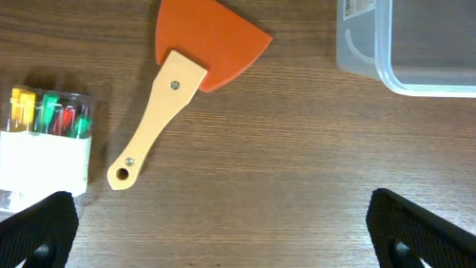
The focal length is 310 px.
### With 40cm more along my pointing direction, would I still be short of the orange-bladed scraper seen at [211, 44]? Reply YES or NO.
NO

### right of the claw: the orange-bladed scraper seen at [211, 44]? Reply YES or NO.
NO

